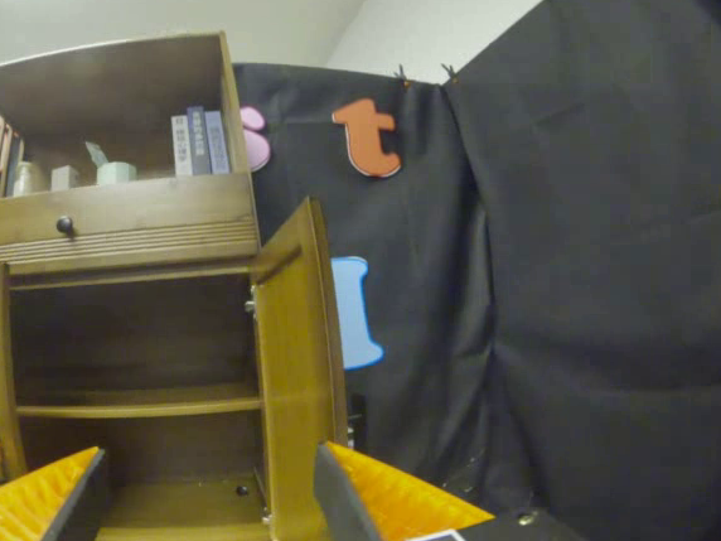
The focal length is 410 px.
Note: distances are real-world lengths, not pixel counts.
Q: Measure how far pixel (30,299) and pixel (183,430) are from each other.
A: 467 millimetres
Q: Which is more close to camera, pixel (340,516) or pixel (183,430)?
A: pixel (340,516)
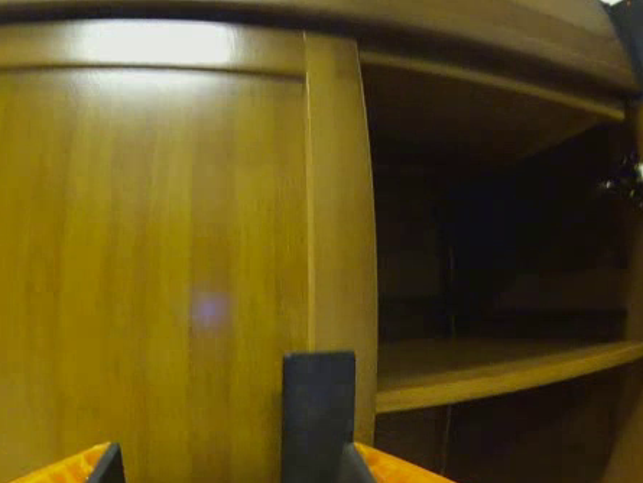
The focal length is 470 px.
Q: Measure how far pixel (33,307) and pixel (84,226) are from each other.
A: 45 millimetres
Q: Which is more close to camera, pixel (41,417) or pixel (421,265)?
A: pixel (41,417)
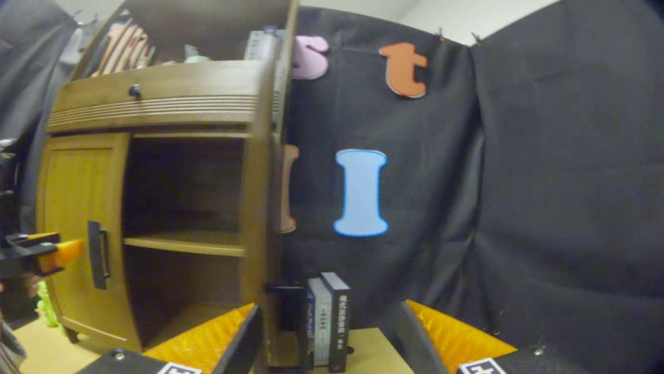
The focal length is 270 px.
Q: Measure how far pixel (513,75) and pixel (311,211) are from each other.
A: 946 millimetres
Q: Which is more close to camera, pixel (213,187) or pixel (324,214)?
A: pixel (213,187)
